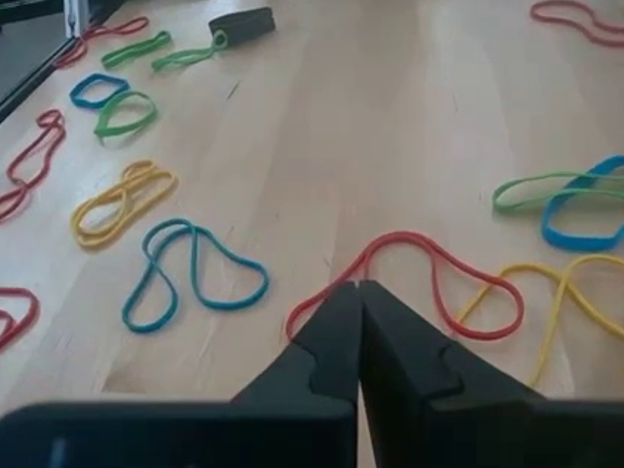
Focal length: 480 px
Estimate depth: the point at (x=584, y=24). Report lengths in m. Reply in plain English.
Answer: Measured from the camera, the point at (x=584, y=24) is 0.34 meters away.
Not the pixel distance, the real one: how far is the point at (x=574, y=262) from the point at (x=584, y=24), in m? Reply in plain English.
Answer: The distance from the point at (x=574, y=262) to the point at (x=584, y=24) is 0.23 meters.
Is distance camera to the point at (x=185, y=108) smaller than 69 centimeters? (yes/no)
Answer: yes
